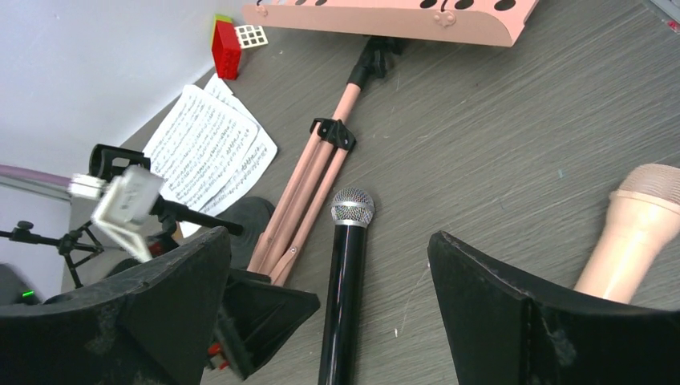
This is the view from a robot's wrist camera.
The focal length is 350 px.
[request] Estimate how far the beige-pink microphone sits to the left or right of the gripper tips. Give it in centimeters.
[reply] right by 23.3 cm
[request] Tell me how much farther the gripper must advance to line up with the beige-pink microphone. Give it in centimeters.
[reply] 7.2 cm
